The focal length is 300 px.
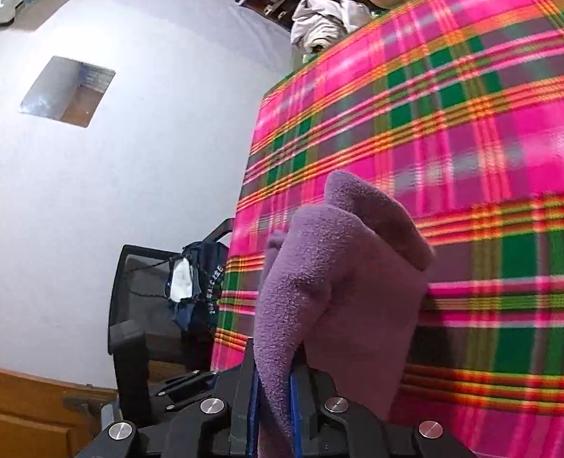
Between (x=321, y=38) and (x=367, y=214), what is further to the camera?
(x=321, y=38)

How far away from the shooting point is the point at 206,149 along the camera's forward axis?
4.775 ft

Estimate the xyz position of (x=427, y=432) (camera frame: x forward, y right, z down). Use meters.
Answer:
(0.059, 0.039, 0.052)

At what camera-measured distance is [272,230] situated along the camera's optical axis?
0.509 meters

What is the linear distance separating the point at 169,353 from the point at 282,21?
2.651m

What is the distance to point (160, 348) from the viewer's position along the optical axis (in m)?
0.970

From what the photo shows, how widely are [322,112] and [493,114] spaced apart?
303 millimetres

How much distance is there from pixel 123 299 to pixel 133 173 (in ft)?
1.803

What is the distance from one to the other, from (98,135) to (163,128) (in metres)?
0.324

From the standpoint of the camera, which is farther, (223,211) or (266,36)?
(266,36)

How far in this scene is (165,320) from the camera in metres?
1.031

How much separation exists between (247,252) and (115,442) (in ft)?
1.644

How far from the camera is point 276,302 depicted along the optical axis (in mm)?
112

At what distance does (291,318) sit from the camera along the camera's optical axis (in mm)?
108

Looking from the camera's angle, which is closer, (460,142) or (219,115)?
(460,142)

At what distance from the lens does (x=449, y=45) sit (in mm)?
303

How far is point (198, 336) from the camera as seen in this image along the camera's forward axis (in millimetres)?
1006

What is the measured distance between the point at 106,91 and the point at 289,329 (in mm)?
1556

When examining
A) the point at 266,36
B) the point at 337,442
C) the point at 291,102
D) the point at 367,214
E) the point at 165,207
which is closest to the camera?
the point at 337,442

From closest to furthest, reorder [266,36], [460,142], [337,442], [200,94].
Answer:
[337,442] → [460,142] → [200,94] → [266,36]

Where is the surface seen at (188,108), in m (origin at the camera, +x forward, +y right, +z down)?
(1.451, -0.482, -0.646)

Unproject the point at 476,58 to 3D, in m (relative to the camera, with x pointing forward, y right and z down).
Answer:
(0.266, 0.233, -0.218)

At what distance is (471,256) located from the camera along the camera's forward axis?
0.755 ft
